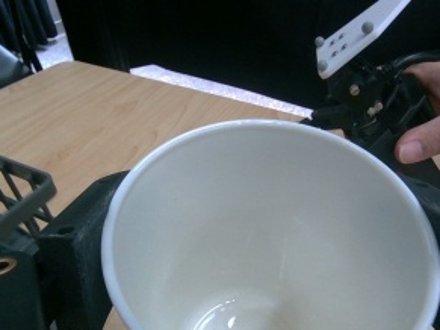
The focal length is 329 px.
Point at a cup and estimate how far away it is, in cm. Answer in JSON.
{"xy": [269, 244], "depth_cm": 11.3}
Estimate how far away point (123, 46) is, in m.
1.354
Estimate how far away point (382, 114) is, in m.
0.221
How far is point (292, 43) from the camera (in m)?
1.075
